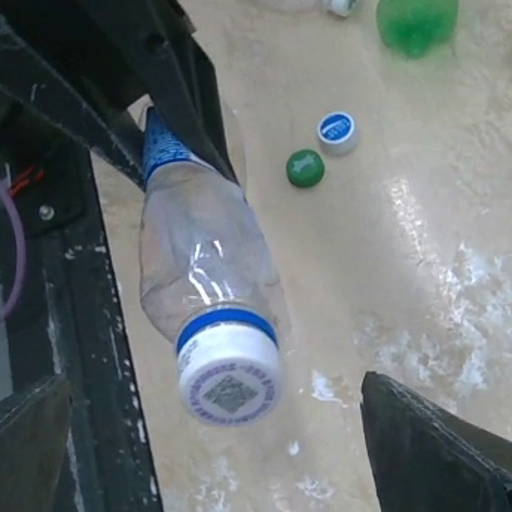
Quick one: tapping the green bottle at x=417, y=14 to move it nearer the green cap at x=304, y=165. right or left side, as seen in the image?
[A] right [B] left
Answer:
A
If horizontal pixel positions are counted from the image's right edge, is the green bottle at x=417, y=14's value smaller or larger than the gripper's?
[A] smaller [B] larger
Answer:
A
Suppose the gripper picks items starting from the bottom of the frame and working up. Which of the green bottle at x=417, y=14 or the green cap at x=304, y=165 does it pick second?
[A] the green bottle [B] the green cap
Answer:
A
